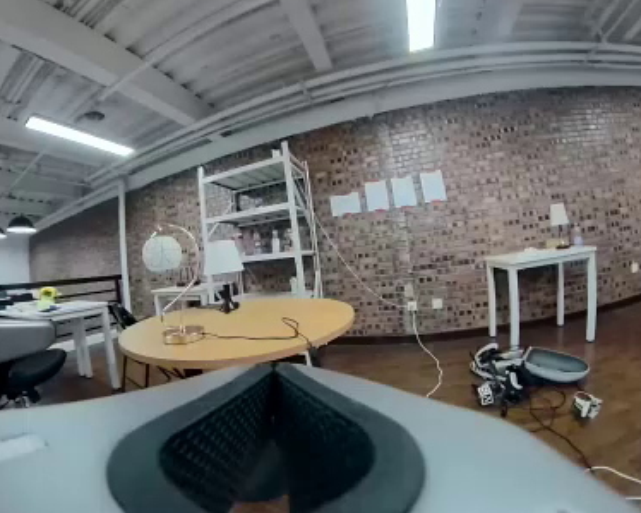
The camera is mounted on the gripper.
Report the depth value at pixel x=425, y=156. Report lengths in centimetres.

Relative to the camera, pixel x=425, y=156 sits at a depth of 218.5 cm.

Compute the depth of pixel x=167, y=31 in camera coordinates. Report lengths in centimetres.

The distance between the lens and pixel x=167, y=31 is 133.3 cm.

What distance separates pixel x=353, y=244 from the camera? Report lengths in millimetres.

The estimated depth of pixel x=353, y=244 from the camera is 2385 mm.

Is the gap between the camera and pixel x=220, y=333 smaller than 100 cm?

yep

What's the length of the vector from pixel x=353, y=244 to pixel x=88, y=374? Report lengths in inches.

A string stretched from pixel x=353, y=244 to pixel x=88, y=374 would measure 103.6 in.

